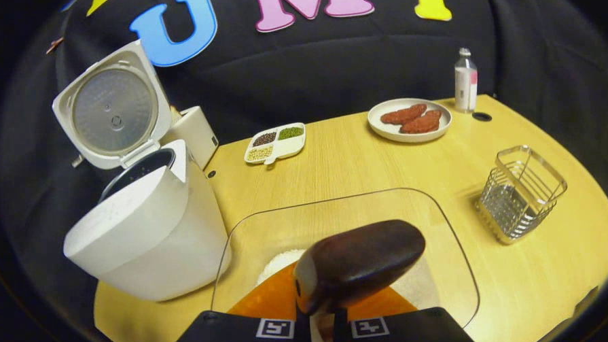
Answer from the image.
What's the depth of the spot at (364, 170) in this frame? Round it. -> 15 in.
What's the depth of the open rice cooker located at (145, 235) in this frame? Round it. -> 6 in.
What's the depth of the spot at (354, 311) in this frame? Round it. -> 3 in.
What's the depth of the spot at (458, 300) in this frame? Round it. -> 6 in.
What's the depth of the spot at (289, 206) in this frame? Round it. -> 14 in.
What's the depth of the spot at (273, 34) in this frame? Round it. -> 20 in.
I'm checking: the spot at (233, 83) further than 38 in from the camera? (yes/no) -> No.
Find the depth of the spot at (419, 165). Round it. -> 14 in.
